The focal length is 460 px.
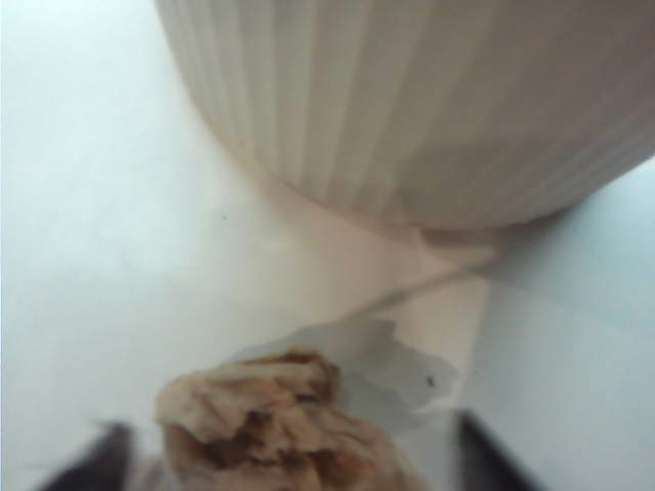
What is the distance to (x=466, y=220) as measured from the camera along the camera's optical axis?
13.9 cm

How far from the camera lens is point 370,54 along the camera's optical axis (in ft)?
0.263

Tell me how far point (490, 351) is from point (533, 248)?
40 mm

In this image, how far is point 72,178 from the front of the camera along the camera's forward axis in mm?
142

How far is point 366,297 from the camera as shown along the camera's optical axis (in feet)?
0.467

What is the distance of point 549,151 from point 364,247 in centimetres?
6.4

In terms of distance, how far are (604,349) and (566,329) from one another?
1.3cm

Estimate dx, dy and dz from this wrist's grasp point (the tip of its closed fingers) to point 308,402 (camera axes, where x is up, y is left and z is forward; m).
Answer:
(0.006, -0.004, 0.001)

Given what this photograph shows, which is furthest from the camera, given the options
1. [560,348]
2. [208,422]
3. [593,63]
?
[560,348]

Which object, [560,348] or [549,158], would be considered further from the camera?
[560,348]

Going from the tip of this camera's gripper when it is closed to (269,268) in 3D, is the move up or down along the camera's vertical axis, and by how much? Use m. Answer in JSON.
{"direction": "up", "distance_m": 0.031}

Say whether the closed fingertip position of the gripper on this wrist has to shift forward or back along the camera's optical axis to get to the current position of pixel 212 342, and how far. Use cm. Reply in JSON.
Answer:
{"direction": "forward", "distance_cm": 3.6}

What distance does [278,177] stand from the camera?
0.148 m

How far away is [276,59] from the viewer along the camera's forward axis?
0.095 meters

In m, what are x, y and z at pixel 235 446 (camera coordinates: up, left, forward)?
(-0.040, 0.020, 0.094)

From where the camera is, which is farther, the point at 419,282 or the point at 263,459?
the point at 419,282

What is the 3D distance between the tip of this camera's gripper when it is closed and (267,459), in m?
0.007

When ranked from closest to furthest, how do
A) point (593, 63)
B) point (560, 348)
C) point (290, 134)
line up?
1. point (593, 63)
2. point (290, 134)
3. point (560, 348)

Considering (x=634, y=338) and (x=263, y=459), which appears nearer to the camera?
(x=263, y=459)

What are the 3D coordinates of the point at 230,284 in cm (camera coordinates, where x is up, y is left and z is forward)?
(-1.1, 3.1, 13.7)

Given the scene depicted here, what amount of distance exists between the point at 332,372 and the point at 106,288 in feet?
0.227

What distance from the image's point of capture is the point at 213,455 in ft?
0.312

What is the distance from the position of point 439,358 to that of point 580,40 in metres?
0.095

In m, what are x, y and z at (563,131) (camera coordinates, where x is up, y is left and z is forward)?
(0.022, -0.044, 0.091)

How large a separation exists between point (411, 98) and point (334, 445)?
0.227 feet

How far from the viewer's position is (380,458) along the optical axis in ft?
0.318

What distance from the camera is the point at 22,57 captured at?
15.5 cm
